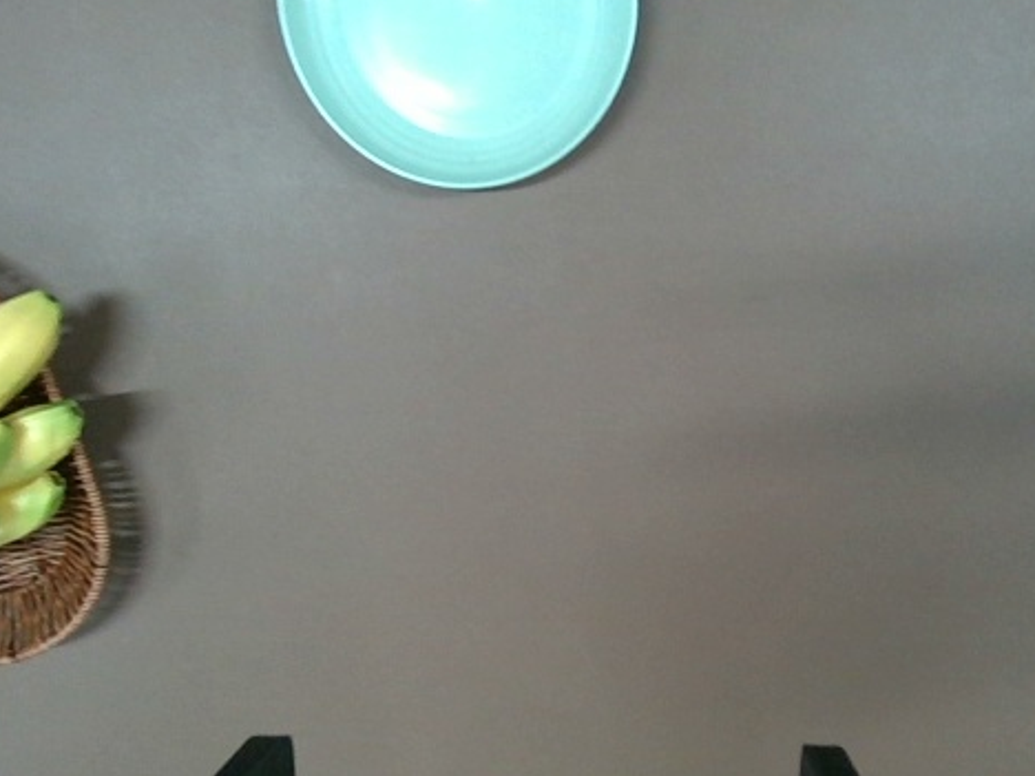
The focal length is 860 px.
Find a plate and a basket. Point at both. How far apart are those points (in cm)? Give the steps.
Plate: at (465, 51), depth ≈ 49.7 cm
Basket: at (12, 602), depth ≈ 57.9 cm
Difference across the image ≈ 46.5 cm
Depth difference = 57.9 − 49.7 = 8.2 cm
Distance = √(difference across the image² + depth difference²) = √(46.5² + 8.2²) = 47.2 cm
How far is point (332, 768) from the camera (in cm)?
63.9
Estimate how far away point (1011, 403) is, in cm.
58.1
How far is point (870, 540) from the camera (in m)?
0.605
